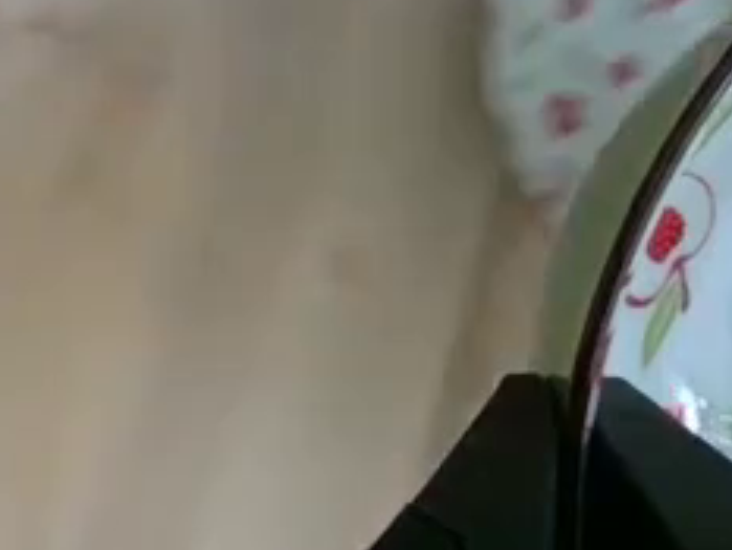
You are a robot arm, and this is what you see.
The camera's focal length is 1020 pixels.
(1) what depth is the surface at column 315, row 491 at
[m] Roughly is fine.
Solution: Close to 0.27 m.
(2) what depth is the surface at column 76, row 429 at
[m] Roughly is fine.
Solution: Close to 0.25 m.
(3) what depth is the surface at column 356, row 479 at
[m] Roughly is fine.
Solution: Close to 0.27 m.
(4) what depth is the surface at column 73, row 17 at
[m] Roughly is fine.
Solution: Close to 0.24 m.
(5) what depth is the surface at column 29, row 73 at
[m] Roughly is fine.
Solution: Close to 0.24 m.
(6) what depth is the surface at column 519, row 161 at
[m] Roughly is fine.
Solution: Close to 0.28 m.
